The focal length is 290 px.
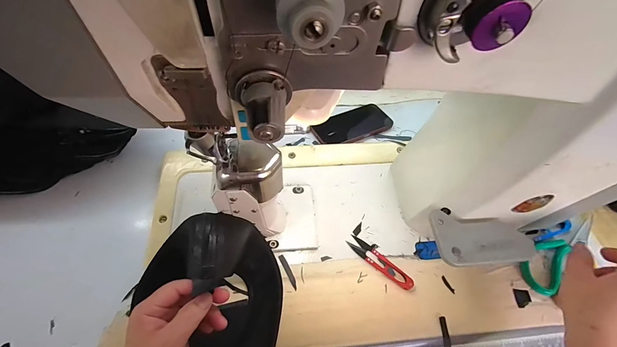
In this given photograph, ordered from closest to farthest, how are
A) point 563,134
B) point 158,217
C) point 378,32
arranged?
point 378,32, point 563,134, point 158,217

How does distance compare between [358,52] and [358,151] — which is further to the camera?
[358,151]

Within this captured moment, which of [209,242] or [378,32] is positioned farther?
[209,242]

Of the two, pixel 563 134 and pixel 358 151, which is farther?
pixel 358 151

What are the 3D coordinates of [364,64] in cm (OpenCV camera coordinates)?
(2.8, -5.5, 14.6)

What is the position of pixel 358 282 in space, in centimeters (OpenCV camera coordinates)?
(6.9, 15.2, 40.1)

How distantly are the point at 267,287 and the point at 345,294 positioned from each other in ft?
0.354

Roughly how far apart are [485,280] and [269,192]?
33.4cm

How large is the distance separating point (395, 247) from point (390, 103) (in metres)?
0.339

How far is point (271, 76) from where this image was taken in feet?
0.466

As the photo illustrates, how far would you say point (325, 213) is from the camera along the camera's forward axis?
0.447m

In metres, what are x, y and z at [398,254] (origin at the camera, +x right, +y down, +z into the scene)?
(0.131, 0.119, 0.425)

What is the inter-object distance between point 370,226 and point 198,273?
0.855 ft

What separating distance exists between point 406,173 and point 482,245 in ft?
0.469

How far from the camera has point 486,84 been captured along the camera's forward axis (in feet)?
0.564

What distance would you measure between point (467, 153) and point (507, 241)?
128 mm

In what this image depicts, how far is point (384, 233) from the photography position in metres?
0.440

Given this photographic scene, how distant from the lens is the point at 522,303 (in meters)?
0.394

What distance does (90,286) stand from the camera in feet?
1.240

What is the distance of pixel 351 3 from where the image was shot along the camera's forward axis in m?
0.119

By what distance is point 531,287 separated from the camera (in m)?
0.409

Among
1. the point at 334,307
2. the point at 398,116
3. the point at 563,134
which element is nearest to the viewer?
the point at 563,134

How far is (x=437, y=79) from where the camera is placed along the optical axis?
6.59 inches
